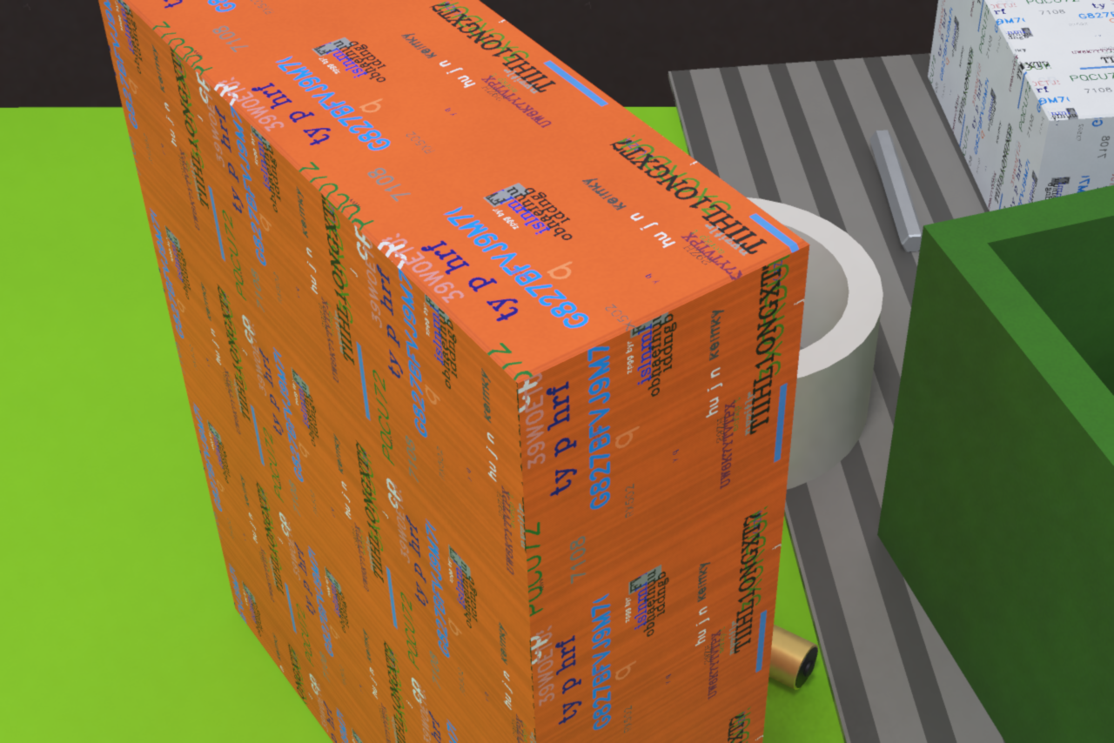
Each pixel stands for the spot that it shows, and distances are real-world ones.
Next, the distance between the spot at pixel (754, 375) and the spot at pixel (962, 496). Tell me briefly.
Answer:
18 cm or so.
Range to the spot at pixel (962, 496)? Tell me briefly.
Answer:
47 cm, roughly.
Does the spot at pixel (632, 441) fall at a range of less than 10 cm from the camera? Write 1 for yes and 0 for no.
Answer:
0
